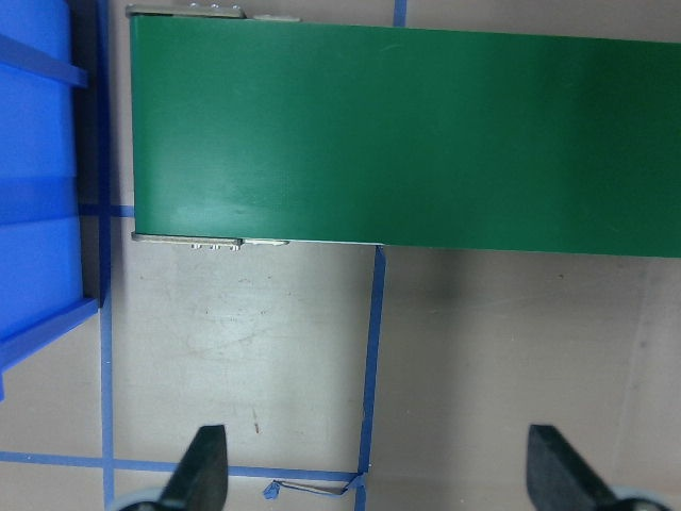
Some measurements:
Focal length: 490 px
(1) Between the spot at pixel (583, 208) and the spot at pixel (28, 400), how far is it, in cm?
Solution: My estimate is 50.3cm.
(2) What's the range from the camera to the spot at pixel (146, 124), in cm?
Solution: Close to 34.4cm.
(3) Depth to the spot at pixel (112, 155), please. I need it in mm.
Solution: Roughly 416mm.
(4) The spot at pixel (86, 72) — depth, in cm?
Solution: It's roughly 39.7cm from the lens.
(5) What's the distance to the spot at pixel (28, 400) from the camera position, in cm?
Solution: 45.2cm.
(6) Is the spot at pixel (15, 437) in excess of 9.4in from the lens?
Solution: yes
